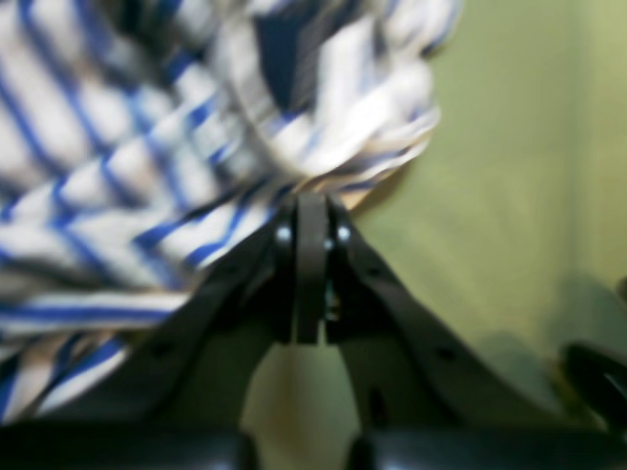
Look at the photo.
- Is the surface at (x=70, y=193) nearer the camera than the surface at (x=528, y=328), or is it the reverse?
= surface at (x=70, y=193)
- From this vantage point, how far off is the surface at (x=48, y=140)? (in mm) Just the number.
= 134
- How far off is the surface at (x=484, y=25) from whoever took this picture? (in mm) Just the number.
= 224
